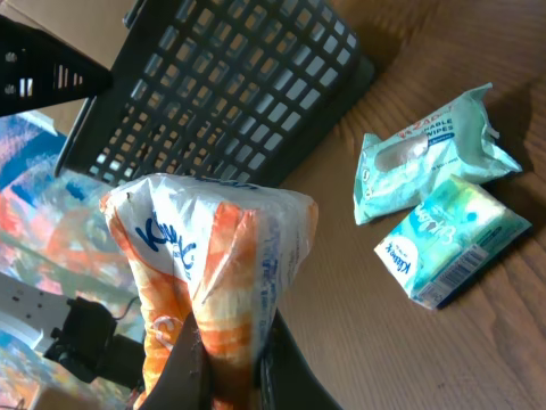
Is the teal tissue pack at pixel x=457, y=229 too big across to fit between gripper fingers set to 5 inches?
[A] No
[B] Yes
[A] No
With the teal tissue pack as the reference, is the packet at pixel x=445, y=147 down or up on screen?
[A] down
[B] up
[B] up
